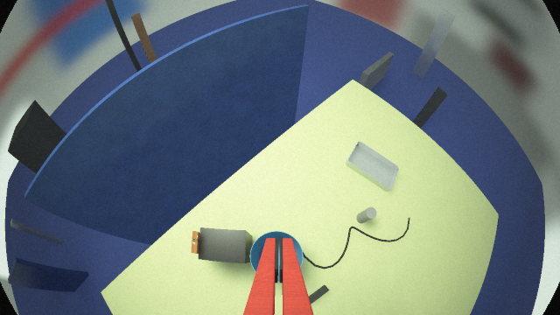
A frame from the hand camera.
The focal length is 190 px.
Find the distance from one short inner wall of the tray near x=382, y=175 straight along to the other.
15.0 cm
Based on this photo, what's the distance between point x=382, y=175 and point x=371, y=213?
16.4 cm
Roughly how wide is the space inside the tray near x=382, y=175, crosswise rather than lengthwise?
8.4 cm
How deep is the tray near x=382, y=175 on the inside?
2.2 cm
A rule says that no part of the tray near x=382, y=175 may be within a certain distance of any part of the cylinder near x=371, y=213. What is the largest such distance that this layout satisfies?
9.6 cm
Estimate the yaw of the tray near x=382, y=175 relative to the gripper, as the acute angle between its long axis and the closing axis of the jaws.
36°
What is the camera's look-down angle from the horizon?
61°
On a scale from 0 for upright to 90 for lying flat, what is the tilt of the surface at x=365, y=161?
90°
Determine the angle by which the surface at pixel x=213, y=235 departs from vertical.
90°
